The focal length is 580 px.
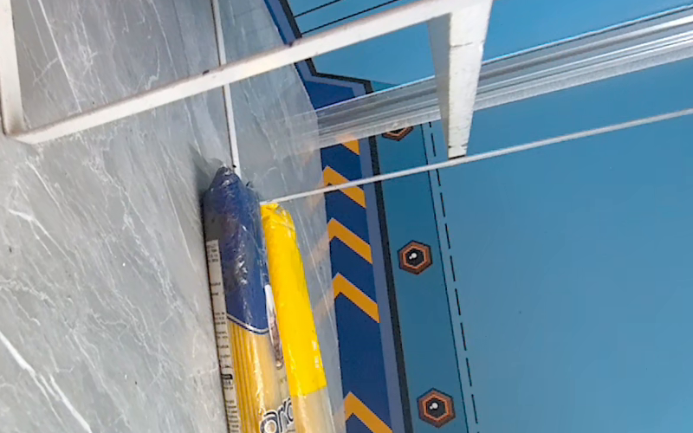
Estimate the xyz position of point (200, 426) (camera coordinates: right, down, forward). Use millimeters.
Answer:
(-85, 118, 337)

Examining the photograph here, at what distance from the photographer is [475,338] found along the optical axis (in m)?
0.872

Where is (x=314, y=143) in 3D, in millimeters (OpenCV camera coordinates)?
(-52, -97, 881)

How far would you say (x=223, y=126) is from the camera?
47.5 cm

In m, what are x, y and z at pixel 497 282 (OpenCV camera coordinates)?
(0.183, 0.087, 0.891)

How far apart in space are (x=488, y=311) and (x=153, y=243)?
641mm

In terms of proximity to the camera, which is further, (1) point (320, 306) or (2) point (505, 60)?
(2) point (505, 60)

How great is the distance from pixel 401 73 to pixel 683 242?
0.387 m

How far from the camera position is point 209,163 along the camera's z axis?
1.405ft

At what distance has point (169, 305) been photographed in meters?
0.319

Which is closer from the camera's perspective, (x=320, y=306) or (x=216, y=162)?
(x=216, y=162)

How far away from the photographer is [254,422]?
0.379 m

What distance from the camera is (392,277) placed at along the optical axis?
0.911m

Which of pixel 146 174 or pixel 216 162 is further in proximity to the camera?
pixel 216 162

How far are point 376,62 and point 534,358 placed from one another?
42.0 centimetres

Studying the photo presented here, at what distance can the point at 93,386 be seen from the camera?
22.8cm

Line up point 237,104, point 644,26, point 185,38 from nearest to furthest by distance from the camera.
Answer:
point 185,38
point 237,104
point 644,26

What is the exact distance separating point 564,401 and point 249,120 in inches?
21.13

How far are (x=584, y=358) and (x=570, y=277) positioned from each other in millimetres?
97

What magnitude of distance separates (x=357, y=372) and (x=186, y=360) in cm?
56.9

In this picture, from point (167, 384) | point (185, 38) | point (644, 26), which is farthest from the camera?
point (644, 26)

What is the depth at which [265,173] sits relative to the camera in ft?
1.901

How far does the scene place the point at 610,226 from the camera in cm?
89.4
